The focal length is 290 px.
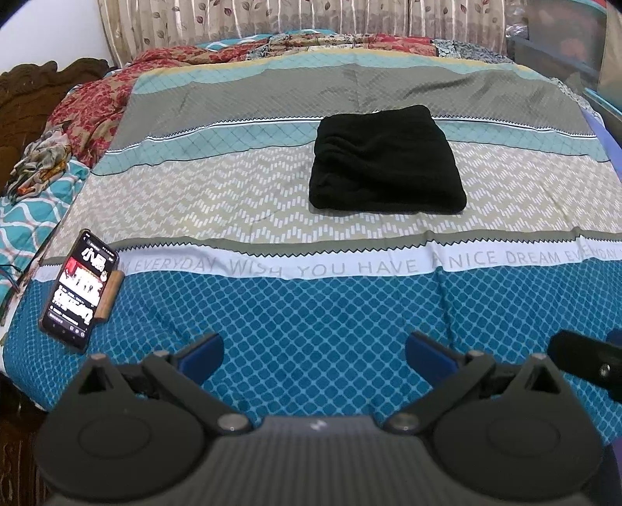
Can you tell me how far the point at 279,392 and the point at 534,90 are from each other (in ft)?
3.054

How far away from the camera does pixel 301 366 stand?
0.252 metres

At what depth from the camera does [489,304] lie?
25.8cm

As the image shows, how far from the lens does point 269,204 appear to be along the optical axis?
0.429 meters

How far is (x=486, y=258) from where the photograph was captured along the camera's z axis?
11.98 inches

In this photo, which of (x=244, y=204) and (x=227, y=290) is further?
(x=244, y=204)

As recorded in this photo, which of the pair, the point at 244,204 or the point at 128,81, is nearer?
the point at 244,204

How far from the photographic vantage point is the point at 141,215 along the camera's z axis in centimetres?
45.2

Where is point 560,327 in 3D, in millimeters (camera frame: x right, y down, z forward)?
(264, 67, 226)

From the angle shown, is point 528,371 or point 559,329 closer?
point 528,371

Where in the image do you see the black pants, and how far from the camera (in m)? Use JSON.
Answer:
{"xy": [383, 161], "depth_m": 0.364}

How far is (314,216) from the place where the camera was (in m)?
0.390

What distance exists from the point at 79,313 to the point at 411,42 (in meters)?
1.100

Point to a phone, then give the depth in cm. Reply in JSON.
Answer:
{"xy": [79, 286], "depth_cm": 28.7}

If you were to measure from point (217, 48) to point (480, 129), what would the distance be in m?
1.060

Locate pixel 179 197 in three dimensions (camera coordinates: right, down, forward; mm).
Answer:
(-248, -122, 473)

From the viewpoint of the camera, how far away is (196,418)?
2.41 inches

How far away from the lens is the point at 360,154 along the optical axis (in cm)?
36.8

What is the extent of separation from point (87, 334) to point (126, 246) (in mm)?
159
